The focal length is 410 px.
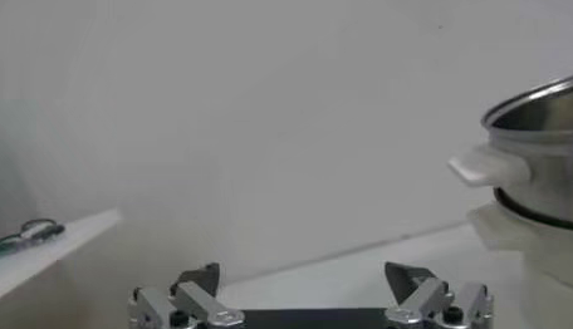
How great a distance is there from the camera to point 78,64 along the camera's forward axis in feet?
2.357

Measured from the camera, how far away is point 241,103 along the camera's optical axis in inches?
27.60

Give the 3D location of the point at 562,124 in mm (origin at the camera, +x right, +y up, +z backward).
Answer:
(295, 42, -443)

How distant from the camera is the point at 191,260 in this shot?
30.14 inches

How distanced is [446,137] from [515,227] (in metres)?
0.360

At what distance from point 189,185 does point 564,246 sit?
0.579 m

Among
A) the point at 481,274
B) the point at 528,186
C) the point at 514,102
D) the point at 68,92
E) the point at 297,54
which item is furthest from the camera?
the point at 68,92

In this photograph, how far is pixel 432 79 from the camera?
2.169 feet

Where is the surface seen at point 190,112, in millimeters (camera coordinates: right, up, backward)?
(-166, 90, -713)

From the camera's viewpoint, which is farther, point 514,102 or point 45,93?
point 45,93

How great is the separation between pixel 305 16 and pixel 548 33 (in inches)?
14.56

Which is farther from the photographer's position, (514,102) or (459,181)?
(459,181)

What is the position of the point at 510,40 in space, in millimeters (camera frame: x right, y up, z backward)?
(344, 190, -637)

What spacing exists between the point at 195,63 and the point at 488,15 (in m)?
0.469

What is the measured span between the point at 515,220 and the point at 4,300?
0.938 m

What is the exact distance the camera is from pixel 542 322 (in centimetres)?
37.4

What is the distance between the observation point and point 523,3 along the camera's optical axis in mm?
625

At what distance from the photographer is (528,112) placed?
43.4 cm

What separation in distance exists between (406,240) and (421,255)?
0.071 metres

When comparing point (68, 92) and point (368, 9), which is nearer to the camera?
point (368, 9)

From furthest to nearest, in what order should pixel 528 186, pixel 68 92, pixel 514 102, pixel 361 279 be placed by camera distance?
pixel 68 92 → pixel 361 279 → pixel 514 102 → pixel 528 186

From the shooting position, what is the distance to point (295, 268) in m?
0.739

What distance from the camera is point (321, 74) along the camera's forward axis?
67.8 centimetres
